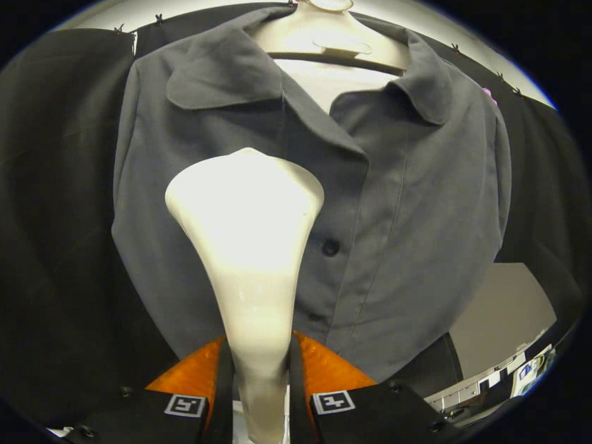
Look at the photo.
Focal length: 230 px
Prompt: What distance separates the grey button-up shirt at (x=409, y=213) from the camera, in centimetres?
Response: 20.7 centimetres or so.

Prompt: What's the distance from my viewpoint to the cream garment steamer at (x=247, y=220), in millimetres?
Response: It's 124 millimetres away.

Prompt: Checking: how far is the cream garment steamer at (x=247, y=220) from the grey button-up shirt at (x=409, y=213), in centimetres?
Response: That's roughly 16.1 centimetres.

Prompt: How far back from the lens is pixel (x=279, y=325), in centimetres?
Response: Maybe 11.5 centimetres.

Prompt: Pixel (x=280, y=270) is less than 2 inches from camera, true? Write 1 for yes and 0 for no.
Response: 0

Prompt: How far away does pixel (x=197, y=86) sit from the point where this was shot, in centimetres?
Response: Maybe 13.7 centimetres.

